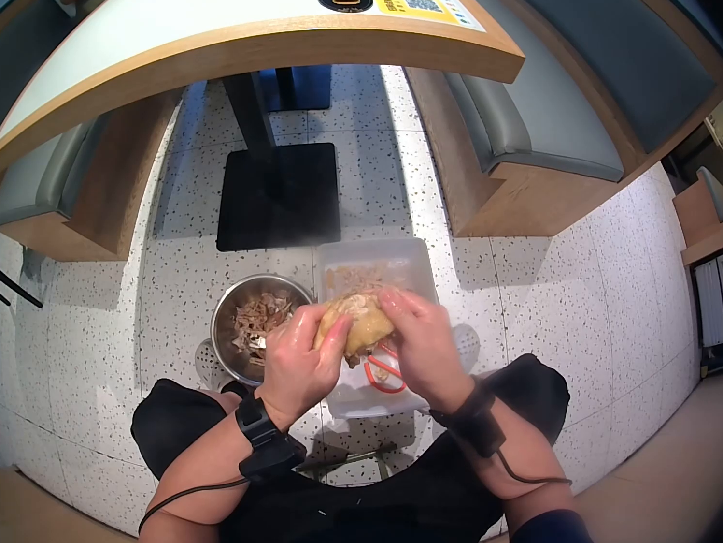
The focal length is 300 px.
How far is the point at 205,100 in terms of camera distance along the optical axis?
1.00 m

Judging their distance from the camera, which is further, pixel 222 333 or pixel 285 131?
pixel 285 131

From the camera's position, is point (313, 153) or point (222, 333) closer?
point (222, 333)

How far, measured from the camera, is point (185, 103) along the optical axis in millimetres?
991

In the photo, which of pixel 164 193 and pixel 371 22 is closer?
pixel 371 22

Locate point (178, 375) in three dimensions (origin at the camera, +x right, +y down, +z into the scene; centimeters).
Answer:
(-54.3, 31.8, 73.1)

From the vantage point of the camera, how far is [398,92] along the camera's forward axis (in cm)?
107.1

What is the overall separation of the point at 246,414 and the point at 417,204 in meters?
0.83

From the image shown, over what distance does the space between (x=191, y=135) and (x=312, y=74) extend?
1.905ft

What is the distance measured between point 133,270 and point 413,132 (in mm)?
1130

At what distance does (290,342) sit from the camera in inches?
10.32

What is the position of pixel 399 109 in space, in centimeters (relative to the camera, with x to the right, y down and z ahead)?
(16.5, -64.0, 104.7)

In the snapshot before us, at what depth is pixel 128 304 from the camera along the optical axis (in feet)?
2.51

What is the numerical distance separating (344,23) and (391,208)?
30.47 inches

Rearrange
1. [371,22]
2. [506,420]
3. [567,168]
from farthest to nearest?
[567,168] → [506,420] → [371,22]

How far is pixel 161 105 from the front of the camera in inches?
33.90

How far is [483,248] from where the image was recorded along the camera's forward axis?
3.035 ft

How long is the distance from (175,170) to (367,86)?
33.19 inches

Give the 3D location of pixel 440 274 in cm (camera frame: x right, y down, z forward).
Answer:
(24.4, 1.0, 89.0)

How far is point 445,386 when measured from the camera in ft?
0.92

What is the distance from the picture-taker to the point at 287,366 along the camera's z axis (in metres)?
0.26

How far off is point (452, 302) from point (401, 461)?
0.50m

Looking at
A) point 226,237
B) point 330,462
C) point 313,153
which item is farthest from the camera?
point 313,153
